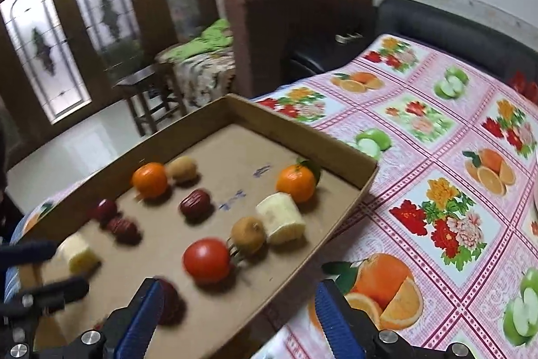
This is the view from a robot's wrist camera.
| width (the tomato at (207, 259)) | 0.034 m. |
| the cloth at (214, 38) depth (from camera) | 1.960 m. |
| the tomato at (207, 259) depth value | 0.180 m. |
